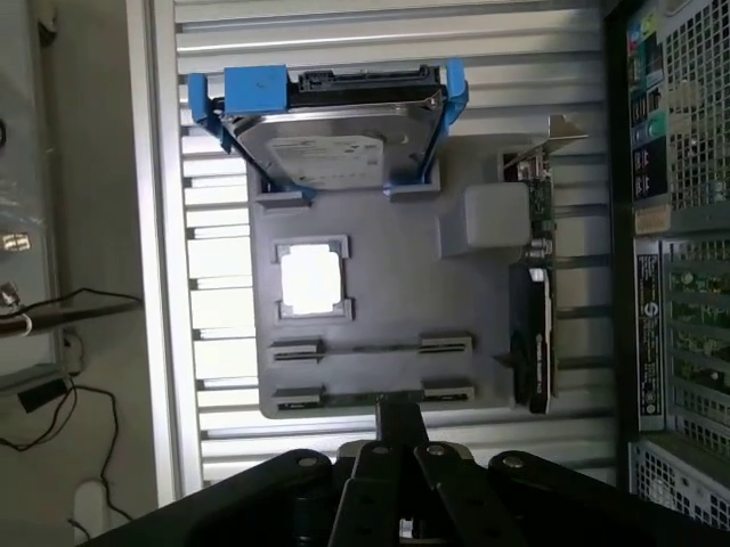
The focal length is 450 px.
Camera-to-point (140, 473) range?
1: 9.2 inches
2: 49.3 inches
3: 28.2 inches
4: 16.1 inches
2: 49.3 inches
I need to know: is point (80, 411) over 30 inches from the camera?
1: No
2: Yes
2: Yes
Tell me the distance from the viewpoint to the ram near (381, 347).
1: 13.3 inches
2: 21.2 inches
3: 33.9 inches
1: 13.3 inches
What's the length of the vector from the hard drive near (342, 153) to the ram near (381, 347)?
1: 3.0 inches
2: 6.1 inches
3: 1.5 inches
2: 6.1 inches
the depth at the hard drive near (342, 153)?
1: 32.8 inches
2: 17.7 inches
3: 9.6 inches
3: 9.6 inches
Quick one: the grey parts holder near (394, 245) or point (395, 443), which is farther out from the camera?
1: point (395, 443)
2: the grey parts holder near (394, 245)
2: the grey parts holder near (394, 245)
